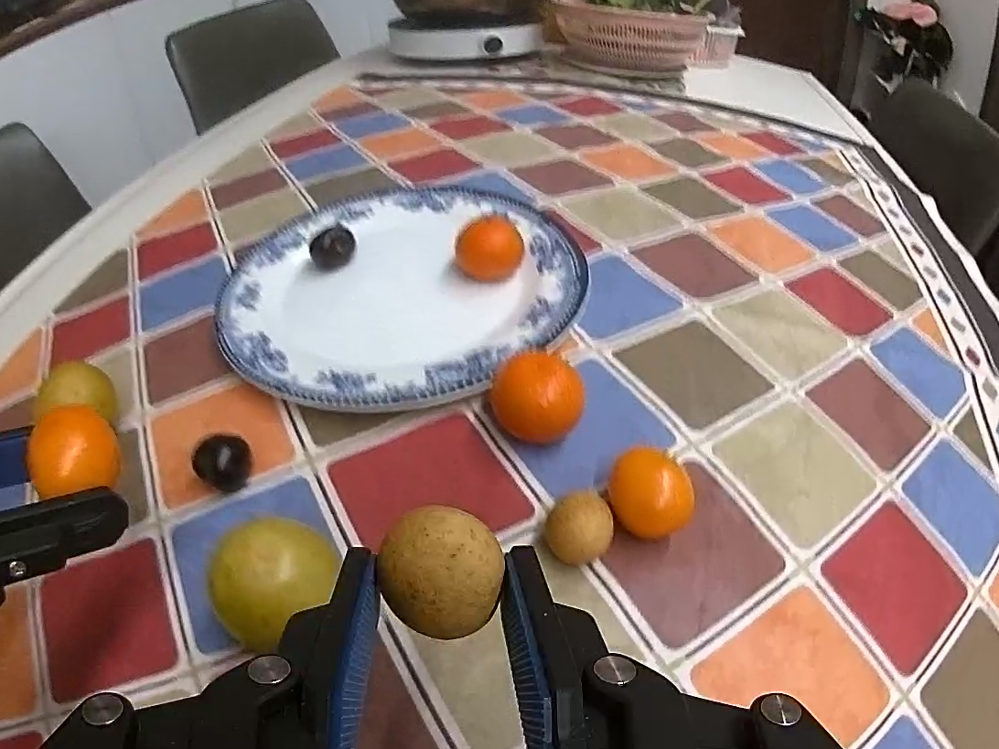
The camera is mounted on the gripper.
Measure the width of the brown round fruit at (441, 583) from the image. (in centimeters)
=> 2.5 centimeters
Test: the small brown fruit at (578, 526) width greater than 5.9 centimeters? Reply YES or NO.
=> NO
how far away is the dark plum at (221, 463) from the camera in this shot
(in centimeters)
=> 22.4 centimeters
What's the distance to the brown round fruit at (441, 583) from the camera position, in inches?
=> 4.2 inches
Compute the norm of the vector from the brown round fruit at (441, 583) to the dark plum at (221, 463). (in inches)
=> 5.9 inches
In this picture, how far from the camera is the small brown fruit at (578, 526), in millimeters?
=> 191 millimeters
